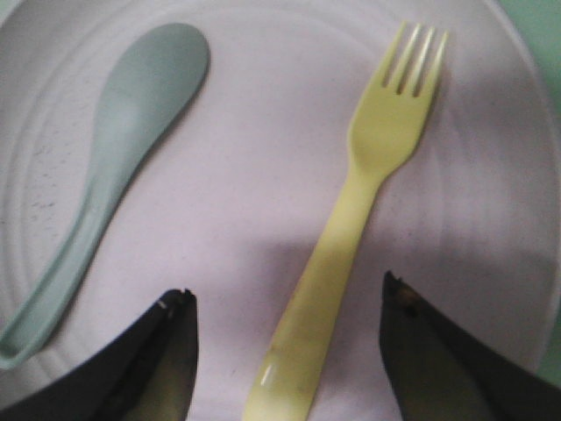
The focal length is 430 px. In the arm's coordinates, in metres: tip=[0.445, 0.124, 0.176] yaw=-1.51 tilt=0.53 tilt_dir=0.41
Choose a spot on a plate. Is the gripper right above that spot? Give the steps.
Plate: at (221, 218)
Going straight down, the gripper lands at: (312, 302)
Error right in the image ≈ -0.037 m
Error up in the image ≈ 0.033 m
Image right, in the arm's axes = (cos(yaw), sin(yaw)) = (cos(-1.51), sin(-1.51)) = (0.061, -0.998)
Image up, in the arm's axes = (-sin(yaw), cos(yaw)) = (0.998, 0.061)
Move = error right * image right + error up * image up = -0.037 * (0.061, -0.998) + 0.033 * (0.998, 0.061) = (0.031, 0.039) m
Target = tip + move = (0.445, 0.124) + (0.031, 0.039) = (0.476, 0.163) m
Length of the move = sqrt(0.031^2 + 0.039^2) = 0.050 m
Lined up (within 0.02 m)? 0.050 >= 0.02, so no
